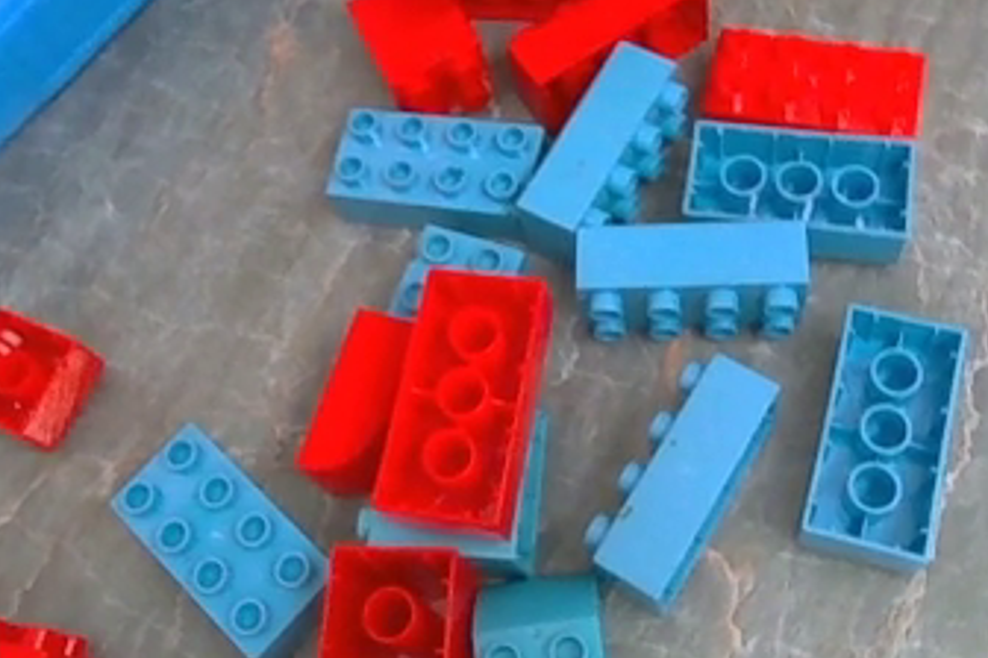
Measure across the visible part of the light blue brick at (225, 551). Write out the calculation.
Actual span ≈ 3.1 cm
Edge pixels: (186, 589), (273, 506)
Span in the image = √((273 - 186)² + (589 - 506)²) = 120 px
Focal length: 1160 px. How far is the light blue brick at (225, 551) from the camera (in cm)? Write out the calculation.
Depth = focal length · actual span / span in the image = 1160 · 3.1 / 120 = 30.0 cm
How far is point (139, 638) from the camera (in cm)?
32.3
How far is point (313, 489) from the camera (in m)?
0.336
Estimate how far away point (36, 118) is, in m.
0.409
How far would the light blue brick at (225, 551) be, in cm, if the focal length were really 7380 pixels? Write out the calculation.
Depth = focal length · actual span / span in the image = 7380 · 3.1 / 120 = 190.7 cm
